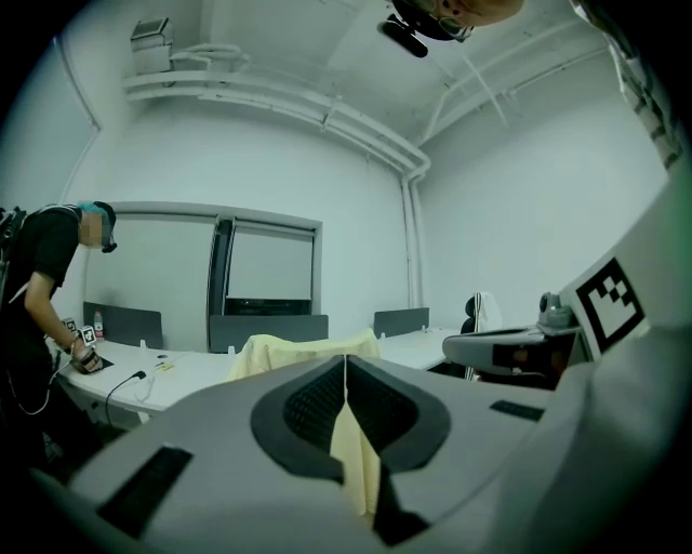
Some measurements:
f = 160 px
The distance separating the garment located at (287, 350) and the spot at pixel (300, 137) is roughly 1.88 m.
The real-world distance between the spot at pixel (255, 154) and the spot at pixel (423, 245) is approximately 2.01 m.
From the spot at pixel (367, 239) to the spot at pixel (234, 155) it is 1.41 m.
Taking depth into account, the spot at pixel (288, 246) and the spot at pixel (310, 135) are 1.22 m apart.
The garment located at (287, 350) has a depth from the camera of 0.28 m.
Measured from the camera, the spot at pixel (288, 246) is 1.36 m away.
Between the spot at pixel (234, 155) and the spot at pixel (423, 245), the one closer to the camera is the spot at pixel (234, 155).
The spot at pixel (300, 137) and the spot at pixel (255, 154) differ in depth, and the closer of them is the spot at pixel (255, 154).
